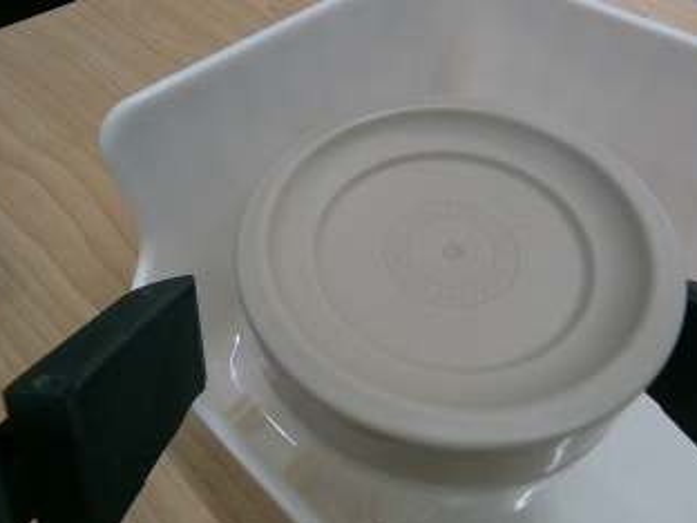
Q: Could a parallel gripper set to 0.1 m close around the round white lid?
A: Yes
